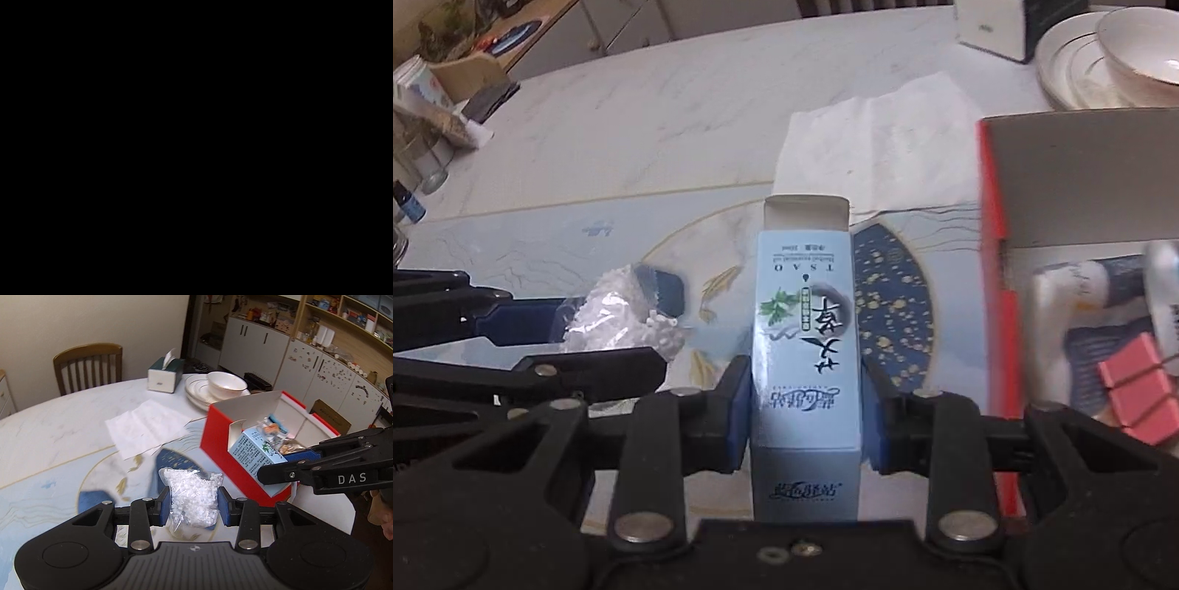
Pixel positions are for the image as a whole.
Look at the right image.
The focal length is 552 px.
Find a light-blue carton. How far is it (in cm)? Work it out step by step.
Position in the image: (807, 327)
Endpoints: (751, 359), (859, 359)
Size in pixels = 859 - 751 = 108 px
True size ≈ 2.7 cm
Depth = focal length · true size / size in pixels = 552 · 2.7 / 108 = 13.8 cm
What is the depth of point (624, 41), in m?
1.16
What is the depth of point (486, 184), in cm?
60.1
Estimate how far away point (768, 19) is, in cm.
133.0
